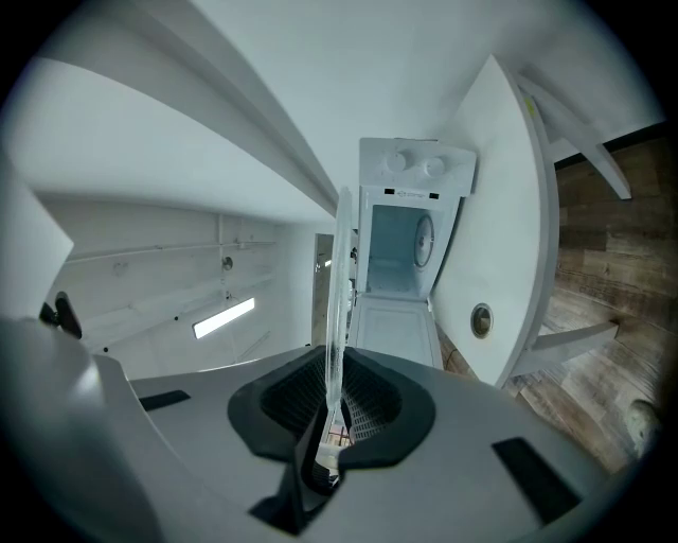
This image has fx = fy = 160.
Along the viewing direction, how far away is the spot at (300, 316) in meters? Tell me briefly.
The distance between the lens and the spot at (300, 316) is 3.82 metres.
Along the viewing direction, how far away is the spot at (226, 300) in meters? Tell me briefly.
The distance between the lens and the spot at (226, 300) is 2.45 metres.
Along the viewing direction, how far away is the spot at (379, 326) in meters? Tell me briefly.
The distance between the lens and the spot at (379, 326) is 0.44 metres.
